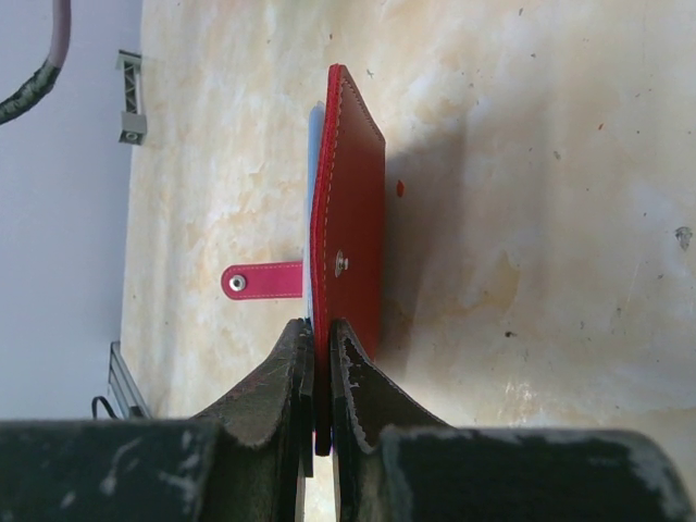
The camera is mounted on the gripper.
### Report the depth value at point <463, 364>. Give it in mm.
179 millimetres

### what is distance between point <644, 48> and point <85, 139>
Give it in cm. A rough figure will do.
76 centimetres

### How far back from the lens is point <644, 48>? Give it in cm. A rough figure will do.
13 centimetres

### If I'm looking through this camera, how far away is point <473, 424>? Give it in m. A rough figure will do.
0.17 metres

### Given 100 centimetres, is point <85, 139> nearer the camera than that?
yes

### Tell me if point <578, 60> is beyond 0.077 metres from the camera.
yes

